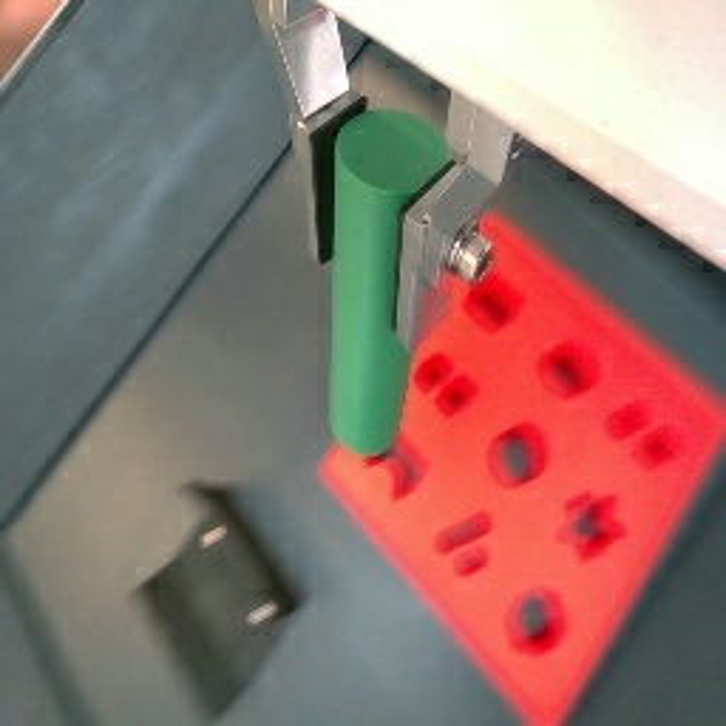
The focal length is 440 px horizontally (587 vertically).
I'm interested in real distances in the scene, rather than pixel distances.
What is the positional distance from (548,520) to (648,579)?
95 mm

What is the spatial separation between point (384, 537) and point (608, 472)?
0.18 metres

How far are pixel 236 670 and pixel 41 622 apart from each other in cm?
23.3

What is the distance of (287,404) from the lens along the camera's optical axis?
1.514ft

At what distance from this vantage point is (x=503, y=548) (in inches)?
13.76

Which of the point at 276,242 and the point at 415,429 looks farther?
the point at 276,242

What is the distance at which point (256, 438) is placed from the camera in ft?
1.51

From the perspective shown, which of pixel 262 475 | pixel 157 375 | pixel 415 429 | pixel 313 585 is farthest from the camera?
pixel 157 375

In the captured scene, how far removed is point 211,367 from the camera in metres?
0.49

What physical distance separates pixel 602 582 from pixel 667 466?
8.4 centimetres

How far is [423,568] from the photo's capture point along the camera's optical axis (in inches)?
14.10

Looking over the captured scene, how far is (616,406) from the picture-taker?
352mm

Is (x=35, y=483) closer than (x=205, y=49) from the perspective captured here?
No

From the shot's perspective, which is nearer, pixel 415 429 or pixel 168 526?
pixel 415 429

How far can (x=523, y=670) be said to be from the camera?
33.1 centimetres

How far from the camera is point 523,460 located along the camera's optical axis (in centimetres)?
38.1

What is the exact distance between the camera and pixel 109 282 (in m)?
0.48

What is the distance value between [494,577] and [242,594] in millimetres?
237

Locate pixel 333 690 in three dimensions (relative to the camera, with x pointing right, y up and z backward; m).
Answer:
(-0.020, -0.225, -0.402)

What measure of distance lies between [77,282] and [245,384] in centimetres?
19.7

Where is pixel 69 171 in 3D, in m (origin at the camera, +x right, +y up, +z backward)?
(-0.291, 0.146, -0.447)

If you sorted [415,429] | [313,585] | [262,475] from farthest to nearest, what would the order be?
[262,475] → [313,585] → [415,429]

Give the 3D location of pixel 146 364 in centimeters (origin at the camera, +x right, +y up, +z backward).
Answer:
(-23.9, -0.1, -50.4)
